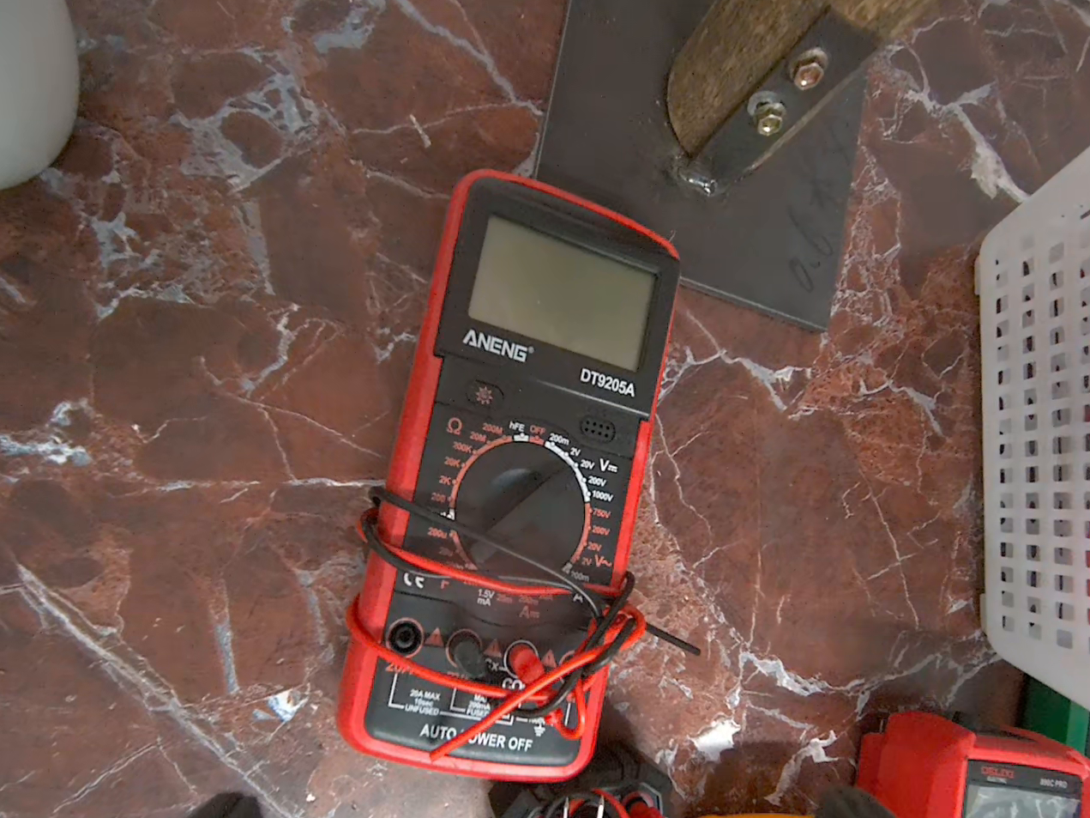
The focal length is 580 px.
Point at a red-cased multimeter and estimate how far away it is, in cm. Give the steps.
Pixel: (520, 451)
Opposite edges: (467, 774), (574, 197)
Apparent size = √((574 - 467)² + (774 - 197)²) = 587 px
True size ≈ 18.5 cm
Depth = focal length × true size / apparent size = 580 × 18.5 / 587 = 18.3 cm
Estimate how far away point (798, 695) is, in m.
0.257
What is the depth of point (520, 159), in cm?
22.7
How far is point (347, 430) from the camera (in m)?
0.210
